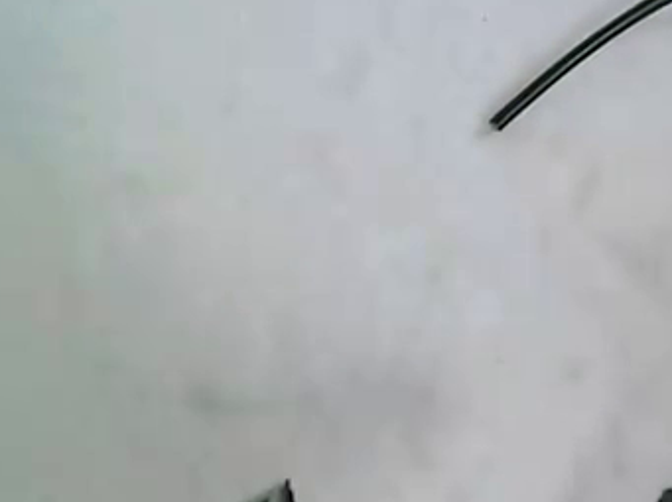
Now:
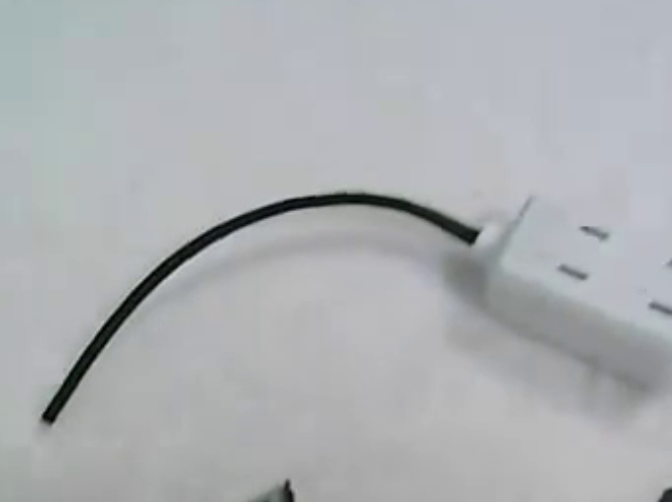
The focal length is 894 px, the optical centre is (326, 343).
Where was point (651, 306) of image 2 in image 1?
out of view
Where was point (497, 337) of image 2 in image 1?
out of view
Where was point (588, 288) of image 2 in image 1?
out of view
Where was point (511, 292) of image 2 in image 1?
out of view
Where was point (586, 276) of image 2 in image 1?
out of view
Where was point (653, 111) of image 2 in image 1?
out of view
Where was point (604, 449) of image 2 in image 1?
out of view
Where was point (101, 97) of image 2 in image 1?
out of view
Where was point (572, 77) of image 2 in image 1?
out of view
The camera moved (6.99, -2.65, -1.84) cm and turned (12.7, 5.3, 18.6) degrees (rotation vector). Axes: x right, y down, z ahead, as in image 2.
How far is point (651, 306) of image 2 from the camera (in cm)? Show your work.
Same point in image 1: out of view, so can't triangulate
Depth by eye ≈ 18.3 cm
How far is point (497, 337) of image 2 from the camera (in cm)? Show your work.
Same point in image 1: out of view, so can't triangulate
Depth by eye ≈ 19.8 cm
